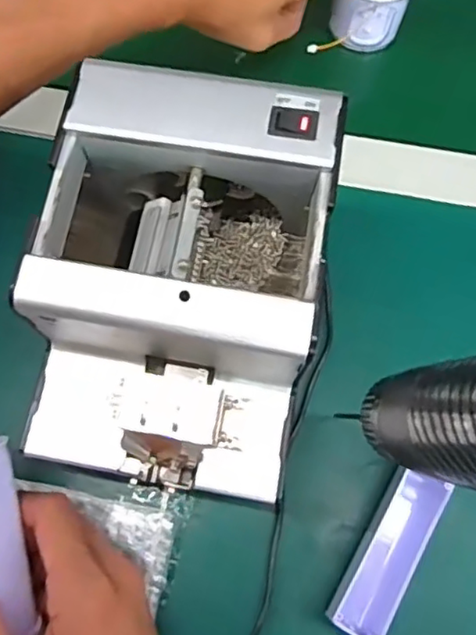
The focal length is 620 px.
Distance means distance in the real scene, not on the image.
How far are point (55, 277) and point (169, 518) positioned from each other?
0.177 meters

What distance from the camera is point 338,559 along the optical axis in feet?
1.189

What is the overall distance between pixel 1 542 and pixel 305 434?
0.174m

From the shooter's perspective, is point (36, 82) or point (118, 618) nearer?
point (118, 618)

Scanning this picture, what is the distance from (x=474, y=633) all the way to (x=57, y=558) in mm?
239

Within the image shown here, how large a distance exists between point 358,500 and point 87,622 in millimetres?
162

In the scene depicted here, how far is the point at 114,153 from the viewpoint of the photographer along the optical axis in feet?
0.926

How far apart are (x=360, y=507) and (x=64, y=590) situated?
0.169 metres

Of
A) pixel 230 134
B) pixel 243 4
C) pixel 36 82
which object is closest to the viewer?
pixel 230 134

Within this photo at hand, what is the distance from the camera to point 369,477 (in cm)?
37.0

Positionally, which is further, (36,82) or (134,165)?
(36,82)

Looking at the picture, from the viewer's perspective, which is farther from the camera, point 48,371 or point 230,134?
point 48,371

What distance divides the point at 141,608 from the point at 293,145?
228 mm

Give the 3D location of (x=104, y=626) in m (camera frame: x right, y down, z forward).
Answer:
(-0.061, 0.139, 0.289)

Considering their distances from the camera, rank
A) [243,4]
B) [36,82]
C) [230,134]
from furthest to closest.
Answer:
[243,4] > [36,82] > [230,134]

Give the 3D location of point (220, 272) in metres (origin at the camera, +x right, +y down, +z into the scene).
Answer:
(-0.009, -0.025, 0.334)

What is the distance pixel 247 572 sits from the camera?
1.160ft

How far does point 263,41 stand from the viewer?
41.6 centimetres

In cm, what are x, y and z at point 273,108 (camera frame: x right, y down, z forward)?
(1.5, -9.2, 26.8)

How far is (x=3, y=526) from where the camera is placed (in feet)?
0.991

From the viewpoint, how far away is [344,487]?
37.0 centimetres

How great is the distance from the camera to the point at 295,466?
37.2 centimetres

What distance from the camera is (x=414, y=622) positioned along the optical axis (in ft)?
1.204
